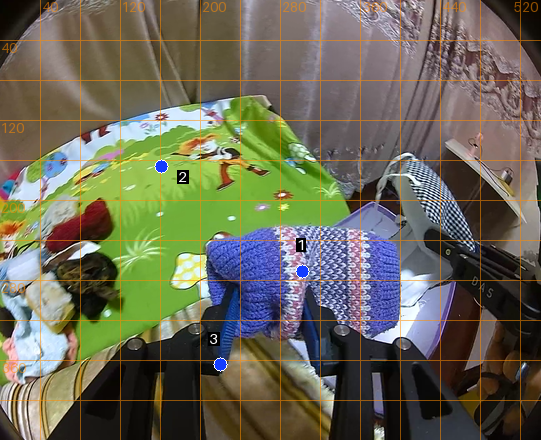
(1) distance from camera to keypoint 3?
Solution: 6.0 centimeters
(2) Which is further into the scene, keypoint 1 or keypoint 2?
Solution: keypoint 2
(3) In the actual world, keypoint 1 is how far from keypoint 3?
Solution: 6.1 centimeters
